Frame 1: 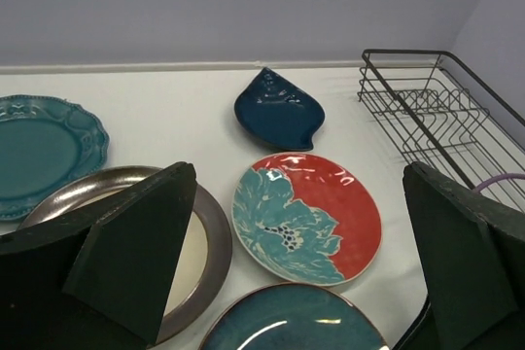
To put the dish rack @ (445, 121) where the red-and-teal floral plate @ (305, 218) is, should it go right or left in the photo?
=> left
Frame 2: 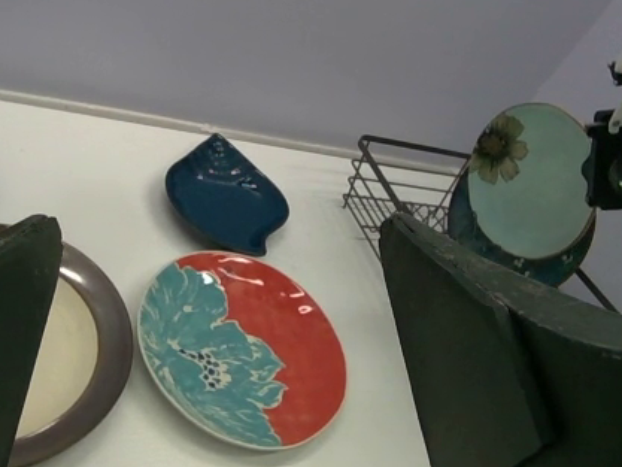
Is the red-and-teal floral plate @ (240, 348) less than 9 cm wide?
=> No.
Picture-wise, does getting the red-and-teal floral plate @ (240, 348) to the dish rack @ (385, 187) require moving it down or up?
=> up
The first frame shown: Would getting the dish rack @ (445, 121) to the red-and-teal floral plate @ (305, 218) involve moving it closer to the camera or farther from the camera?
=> closer
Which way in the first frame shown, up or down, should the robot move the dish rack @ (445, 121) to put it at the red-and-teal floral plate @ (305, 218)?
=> down
